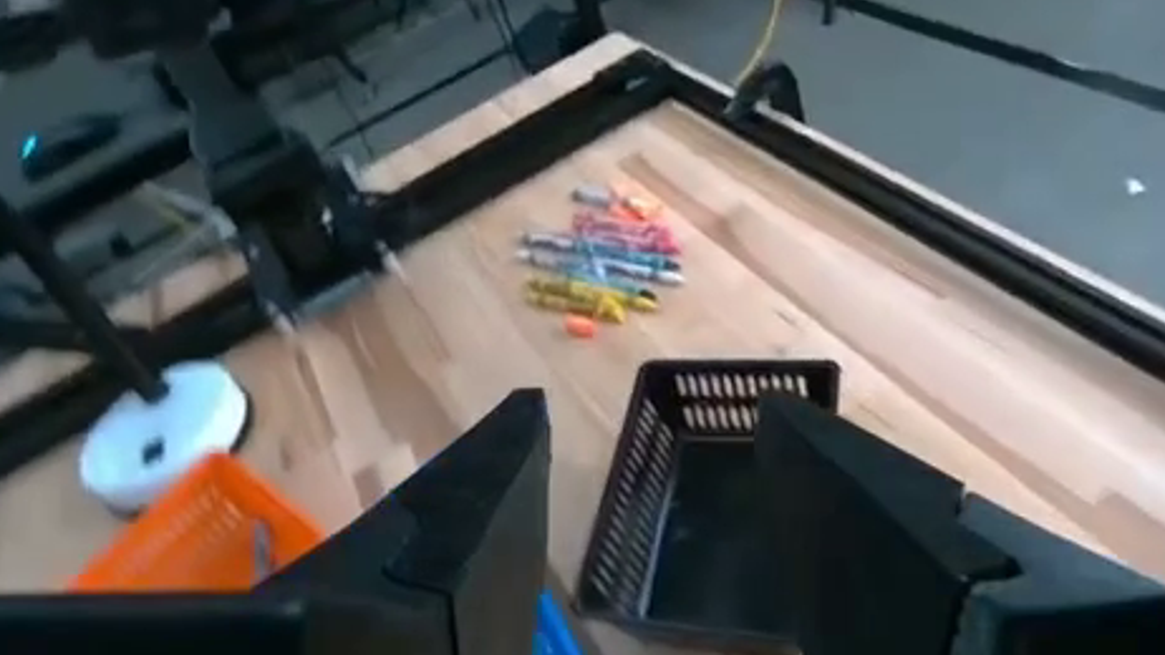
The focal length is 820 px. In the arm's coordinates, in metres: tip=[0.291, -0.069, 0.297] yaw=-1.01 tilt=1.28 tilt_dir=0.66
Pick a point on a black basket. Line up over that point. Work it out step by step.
Black basket: pixel (712, 497)
Spot straight below the gripper: below the image
Offset right in the image ≈ -0.041 m
Offset up in the image ≈ 0.210 m
Image right, in the arm's axes = (cos(yaw), sin(yaw)) = (cos(-1.01), sin(-1.01)) = (0.532, -0.847)
Image up, in the arm's axes = (-sin(yaw), cos(yaw)) = (0.847, 0.532)
Move = offset right × image right + offset up × image up = -0.041 × (0.532, -0.847) + 0.210 × (0.847, 0.532) = (0.156, 0.146) m
New position = tip + move = (0.291, -0.069) + (0.156, 0.146) = (0.447, 0.077) m
Distance to move = √(0.156² + 0.146²) = 0.214 m
Lined up to begin with (within 0.02 m)? 0.214 ≥ 0.02, so no
